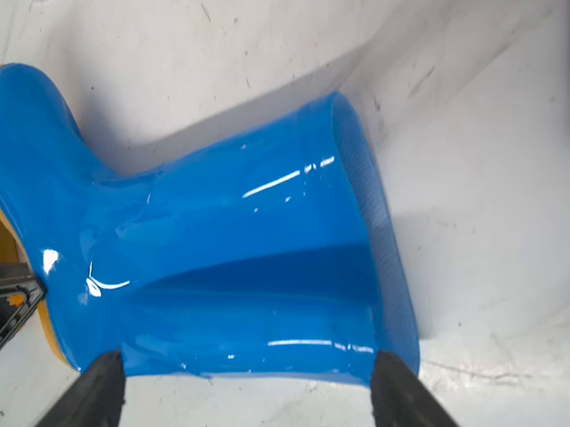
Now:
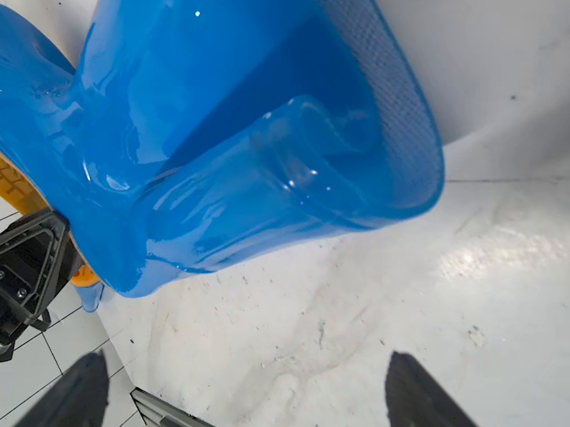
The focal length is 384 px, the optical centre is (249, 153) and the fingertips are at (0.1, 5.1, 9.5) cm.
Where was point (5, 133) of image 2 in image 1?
[15, 193]
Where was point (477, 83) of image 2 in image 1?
[443, 312]
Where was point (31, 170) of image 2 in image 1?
[25, 236]
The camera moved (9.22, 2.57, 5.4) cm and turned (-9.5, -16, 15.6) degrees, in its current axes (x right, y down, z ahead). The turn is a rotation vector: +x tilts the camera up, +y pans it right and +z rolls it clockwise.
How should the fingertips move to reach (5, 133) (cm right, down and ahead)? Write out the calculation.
In image 1: (15, 193)
Lens distortion: small
Without the rotation = (15, 193) rotated by (9.5, 16, -15.6) degrees = (153, 169)
Parallax in x = 153 - 5 = 148 px
Pixels from centre = 153 - 249 = -96 px
Depth = (focal length × move right - pixels from centre × move ahead) / parallax = (384 × 9.22 - (-96) × 5.4) / 148 = (3540.48 - (-518.4)) / 148 = 4058.88 / 148 = 27.4 cm
Right of the camera = (x - centre x) × depth / focal length = (5 - 249) × 27.4 / 384 = -17.4 cm
Down from the camera = (y - centre y) × depth / focal length = (133 - 153) × 27.4 / 384 = -1.4 cm
Offset = (right, down, depth) - fingertips = (-17.4, -1.4, 27.4) - (0.1, 5.1, 9.5) = (-17.5, -6.5, 17.9) cm
Between the fingers? no
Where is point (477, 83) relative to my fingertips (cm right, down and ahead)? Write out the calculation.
In image 1: (443, 312)
Lens distortion: small
Without the rotation = (443, 312) rotated by (9.5, 16, -15.6) degrees = (626, 186)
Parallax in x = 626 - 477 = 149 px
Pixels from centre = 626 - 249 = 377 px
Depth = (focal length × move right - pixels from centre × move ahead) / parallax = (384 × 9.22 - 377 × 5.4) / 149 = (3540.48 - 2035.8) / 149 = 1504.68 / 149 = 10.1 cm
Right of the camera = (x - centre x) × depth / focal length = (477 - 249) × 10.1 / 384 = 6.0 cm
Down from the camera = (y - centre y) × depth / focal length = (83 - 153) × 10.1 / 384 = -1.8 cm
Offset = (right, down, depth) - fingertips = (6.0, -1.8, 10.1) - (0.1, 5.1, 9.5) = (5.9, -6.9, 0.6) cm
Between the fingers? no
